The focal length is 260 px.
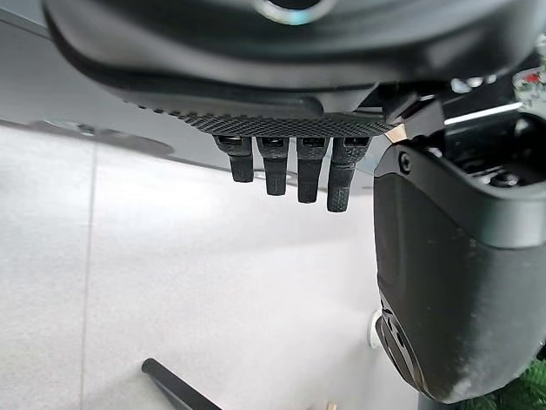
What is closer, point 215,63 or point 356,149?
point 215,63

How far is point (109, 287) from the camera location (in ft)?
1.825

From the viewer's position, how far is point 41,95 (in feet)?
0.861

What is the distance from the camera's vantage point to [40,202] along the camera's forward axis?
1.562 feet

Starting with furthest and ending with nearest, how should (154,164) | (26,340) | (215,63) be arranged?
1. (154,164)
2. (26,340)
3. (215,63)

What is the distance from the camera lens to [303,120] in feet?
0.277

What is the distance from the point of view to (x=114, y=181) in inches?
22.28

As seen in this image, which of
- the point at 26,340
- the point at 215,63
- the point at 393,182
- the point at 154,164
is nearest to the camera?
the point at 215,63

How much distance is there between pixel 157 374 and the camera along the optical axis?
22.76 inches

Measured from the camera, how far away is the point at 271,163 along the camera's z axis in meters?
0.154

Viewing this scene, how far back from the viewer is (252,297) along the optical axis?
2.853ft

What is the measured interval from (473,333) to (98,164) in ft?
2.074

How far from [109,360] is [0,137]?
45.0 cm

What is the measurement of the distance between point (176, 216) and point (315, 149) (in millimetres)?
601

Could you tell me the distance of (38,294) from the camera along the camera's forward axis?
471mm

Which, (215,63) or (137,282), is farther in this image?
(137,282)

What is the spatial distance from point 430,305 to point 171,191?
2.178ft

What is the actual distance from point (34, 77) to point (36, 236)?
1.156 feet

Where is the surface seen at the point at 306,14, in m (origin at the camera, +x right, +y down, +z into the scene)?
(0.005, -0.030, 0.042)

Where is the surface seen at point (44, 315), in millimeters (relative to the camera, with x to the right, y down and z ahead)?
(-399, 194, 476)

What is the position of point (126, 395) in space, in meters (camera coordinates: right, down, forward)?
(-0.314, 0.410, 0.570)

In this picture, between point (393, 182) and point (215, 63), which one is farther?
point (393, 182)

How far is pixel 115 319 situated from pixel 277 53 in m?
0.664
